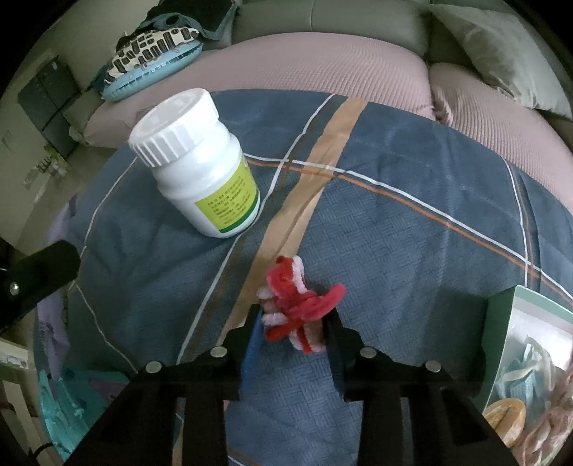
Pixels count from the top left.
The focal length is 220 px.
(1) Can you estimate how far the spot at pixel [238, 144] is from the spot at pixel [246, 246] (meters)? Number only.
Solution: 0.068
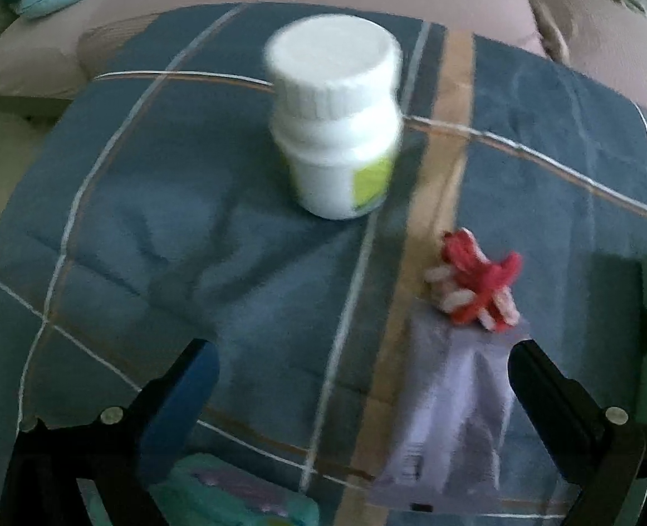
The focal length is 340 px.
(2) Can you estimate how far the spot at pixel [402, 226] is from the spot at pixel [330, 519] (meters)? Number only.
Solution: 0.160
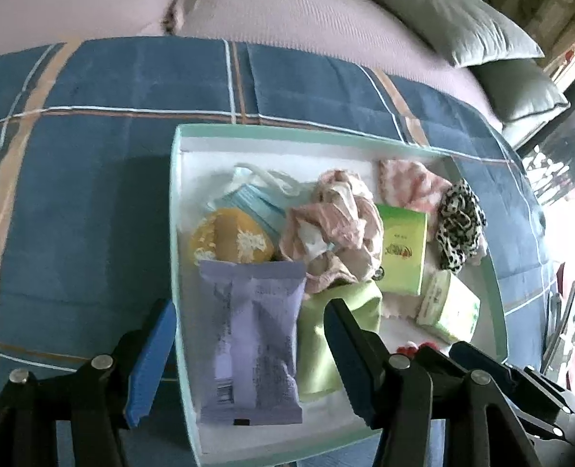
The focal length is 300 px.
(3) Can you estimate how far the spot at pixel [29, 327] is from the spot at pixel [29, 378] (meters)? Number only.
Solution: 0.128
